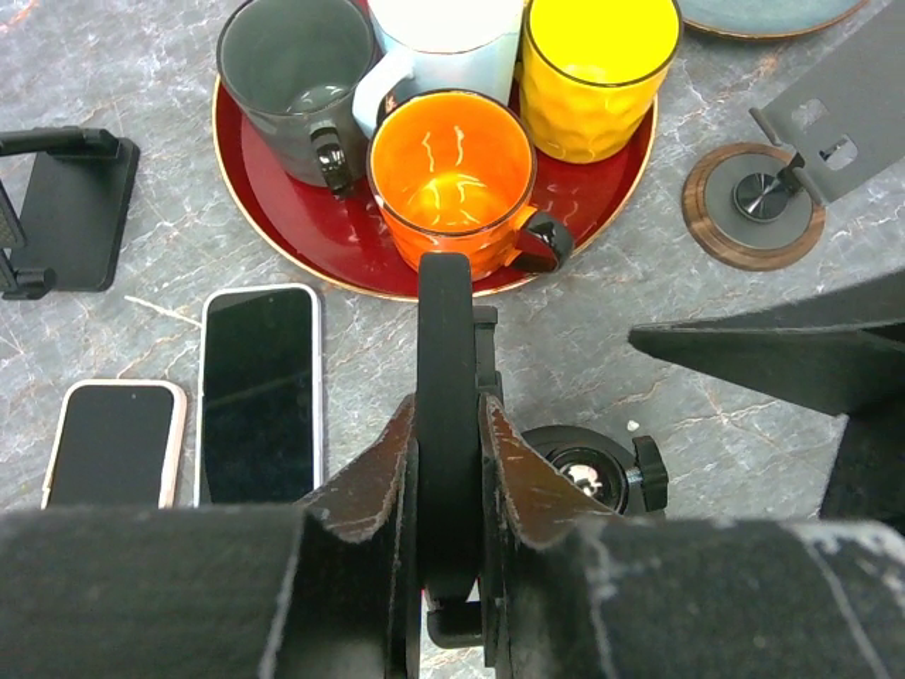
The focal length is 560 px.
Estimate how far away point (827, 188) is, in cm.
30.1
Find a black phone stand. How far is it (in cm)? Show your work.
Position in the image: (64, 239)
Edge pixels: (69, 128), (69, 290)
Span in pixels = 290 - 128 = 162 px
Actual span ≈ 10.7 cm
Depth = focal length · actual span / span in pixels = 560 · 10.7 / 162 = 37.0 cm
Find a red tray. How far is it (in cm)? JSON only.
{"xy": [337, 239], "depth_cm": 37.1}
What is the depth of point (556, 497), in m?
0.082
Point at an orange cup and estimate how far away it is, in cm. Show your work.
Position in the image: (450, 156)
Edge pixels: (420, 94), (496, 270)
Span in pixels = √((496 - 420)² + (270 - 94)²) = 192 px
Actual span ≈ 10.8 cm
Depth = focal length · actual span / span in pixels = 560 · 10.8 / 192 = 31.5 cm
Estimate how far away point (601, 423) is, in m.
0.341
